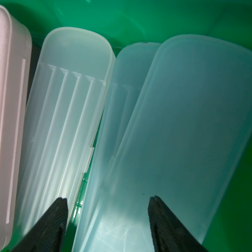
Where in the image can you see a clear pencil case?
(66, 108)

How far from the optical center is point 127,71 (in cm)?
12.2

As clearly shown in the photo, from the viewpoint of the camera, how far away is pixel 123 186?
10.8 centimetres

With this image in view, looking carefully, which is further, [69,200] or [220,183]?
[69,200]

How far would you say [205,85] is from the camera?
0.357ft

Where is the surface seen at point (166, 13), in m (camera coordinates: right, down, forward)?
(0.025, -0.068, 0.097)

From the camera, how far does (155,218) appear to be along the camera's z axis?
0.092m

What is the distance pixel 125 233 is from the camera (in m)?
0.109

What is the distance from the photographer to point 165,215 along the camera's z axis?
0.082 metres

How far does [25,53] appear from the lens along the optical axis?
0.366 ft

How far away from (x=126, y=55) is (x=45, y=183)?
0.136 meters

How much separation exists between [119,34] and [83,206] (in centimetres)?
13.6

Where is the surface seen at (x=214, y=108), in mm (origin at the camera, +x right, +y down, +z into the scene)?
(59, -11, 109)

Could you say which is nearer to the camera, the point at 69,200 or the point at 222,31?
the point at 222,31

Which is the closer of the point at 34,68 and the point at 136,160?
the point at 136,160

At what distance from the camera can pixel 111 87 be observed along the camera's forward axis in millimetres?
124

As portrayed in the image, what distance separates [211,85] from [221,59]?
0.017 m

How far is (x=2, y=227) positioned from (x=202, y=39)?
0.211 meters
